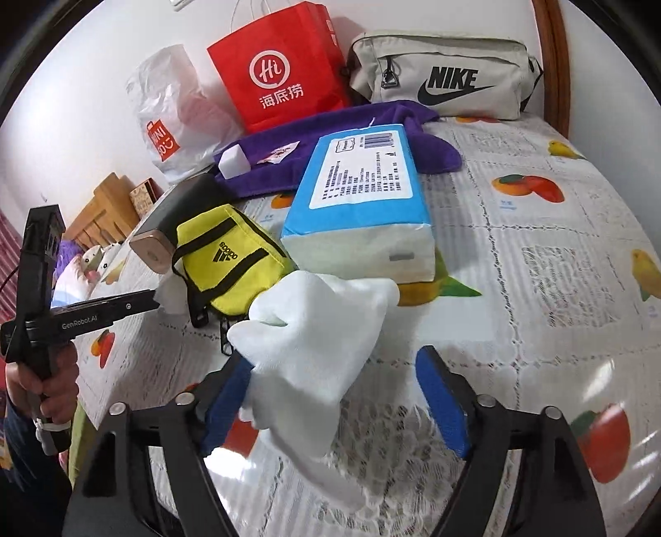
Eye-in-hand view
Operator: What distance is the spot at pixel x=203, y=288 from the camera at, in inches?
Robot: 6.8 inches
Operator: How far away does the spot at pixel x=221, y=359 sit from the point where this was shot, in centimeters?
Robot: 17.1 centimeters
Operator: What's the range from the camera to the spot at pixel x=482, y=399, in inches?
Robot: 2.7 inches
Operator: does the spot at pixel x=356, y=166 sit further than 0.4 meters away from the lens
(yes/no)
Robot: no
